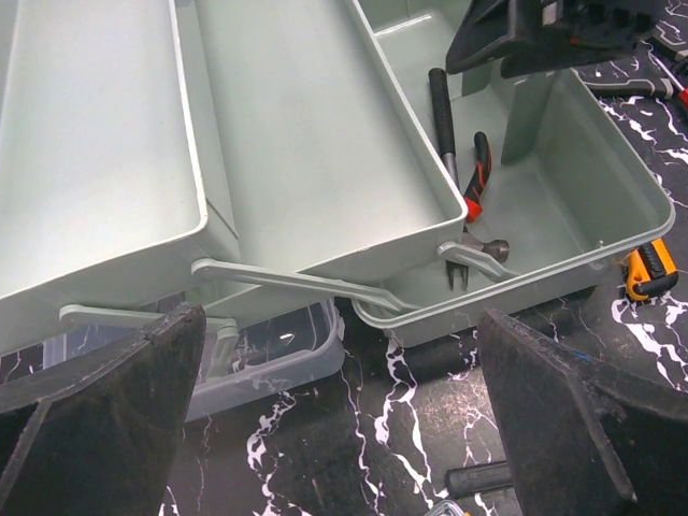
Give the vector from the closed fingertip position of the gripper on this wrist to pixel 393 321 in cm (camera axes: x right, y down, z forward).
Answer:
(3.3, 2.1, 14.6)

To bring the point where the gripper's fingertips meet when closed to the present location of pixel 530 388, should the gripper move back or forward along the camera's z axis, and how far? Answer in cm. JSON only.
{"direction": "back", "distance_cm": 4.2}

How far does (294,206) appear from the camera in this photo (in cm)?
33.0

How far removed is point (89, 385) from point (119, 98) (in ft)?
0.97

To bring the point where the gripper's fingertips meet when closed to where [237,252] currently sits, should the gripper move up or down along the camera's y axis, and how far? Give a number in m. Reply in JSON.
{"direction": "up", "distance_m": 0.022}

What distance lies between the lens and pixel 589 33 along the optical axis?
9.86 inches

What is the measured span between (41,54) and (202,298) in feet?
0.88

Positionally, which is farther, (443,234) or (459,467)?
(459,467)

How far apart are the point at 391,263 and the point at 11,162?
26.9cm

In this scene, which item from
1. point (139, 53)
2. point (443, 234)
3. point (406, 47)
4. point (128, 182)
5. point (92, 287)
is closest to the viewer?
point (92, 287)

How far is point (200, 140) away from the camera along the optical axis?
0.790 feet

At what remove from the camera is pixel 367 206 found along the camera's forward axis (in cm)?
31.6

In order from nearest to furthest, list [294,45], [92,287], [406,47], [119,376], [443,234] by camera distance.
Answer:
[119,376], [92,287], [443,234], [294,45], [406,47]

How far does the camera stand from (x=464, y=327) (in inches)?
14.53

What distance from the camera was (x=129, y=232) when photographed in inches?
10.39

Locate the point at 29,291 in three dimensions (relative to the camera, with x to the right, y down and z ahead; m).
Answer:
(-0.145, 0.016, 0.213)

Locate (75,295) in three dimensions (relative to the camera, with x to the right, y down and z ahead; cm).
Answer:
(-12.8, 1.8, 22.1)

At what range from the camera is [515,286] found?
29.1cm

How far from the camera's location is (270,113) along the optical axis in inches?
14.95

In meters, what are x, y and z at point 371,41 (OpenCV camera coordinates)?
(0.020, -0.155, 0.332)

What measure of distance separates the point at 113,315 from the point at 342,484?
0.22m

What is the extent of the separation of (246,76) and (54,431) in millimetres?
383

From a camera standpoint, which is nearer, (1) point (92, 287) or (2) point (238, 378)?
(1) point (92, 287)

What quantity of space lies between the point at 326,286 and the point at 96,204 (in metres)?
0.15

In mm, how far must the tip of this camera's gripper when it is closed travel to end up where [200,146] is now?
135

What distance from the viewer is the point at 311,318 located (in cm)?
42.6

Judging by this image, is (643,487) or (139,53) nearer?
(643,487)
